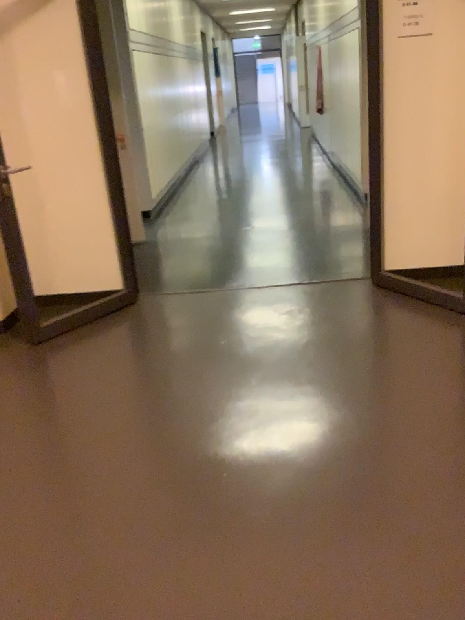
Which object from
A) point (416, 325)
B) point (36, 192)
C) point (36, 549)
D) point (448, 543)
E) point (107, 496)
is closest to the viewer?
point (448, 543)

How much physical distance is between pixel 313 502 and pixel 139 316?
217 cm

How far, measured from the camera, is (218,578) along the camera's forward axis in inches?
77.4

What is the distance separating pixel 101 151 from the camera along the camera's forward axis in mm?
4073

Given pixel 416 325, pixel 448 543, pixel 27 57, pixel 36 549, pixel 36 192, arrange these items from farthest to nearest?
pixel 36 192 → pixel 27 57 → pixel 416 325 → pixel 36 549 → pixel 448 543

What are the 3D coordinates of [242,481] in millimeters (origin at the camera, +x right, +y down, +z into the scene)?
(38, 644, 2402)

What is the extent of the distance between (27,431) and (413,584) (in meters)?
1.79

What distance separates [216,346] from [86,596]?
1810 mm

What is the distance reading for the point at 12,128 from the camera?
4075mm

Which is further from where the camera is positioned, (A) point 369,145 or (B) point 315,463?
(A) point 369,145

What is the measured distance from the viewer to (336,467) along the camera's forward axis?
7.97 ft

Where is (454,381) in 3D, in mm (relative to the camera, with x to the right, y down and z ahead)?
(1045, 336, 2960)

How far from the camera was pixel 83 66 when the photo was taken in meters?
3.87

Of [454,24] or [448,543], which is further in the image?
[454,24]

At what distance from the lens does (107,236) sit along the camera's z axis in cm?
430

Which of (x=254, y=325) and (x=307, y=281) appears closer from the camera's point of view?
(x=254, y=325)

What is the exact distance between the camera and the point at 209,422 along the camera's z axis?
2832mm

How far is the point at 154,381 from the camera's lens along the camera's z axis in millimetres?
3253

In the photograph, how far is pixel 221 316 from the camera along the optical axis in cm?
401

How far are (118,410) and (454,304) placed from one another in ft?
6.93

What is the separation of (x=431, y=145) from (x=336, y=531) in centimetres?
277

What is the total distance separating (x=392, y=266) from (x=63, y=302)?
2308 millimetres

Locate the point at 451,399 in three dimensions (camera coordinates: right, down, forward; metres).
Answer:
(0.98, 0.40, 2.81)
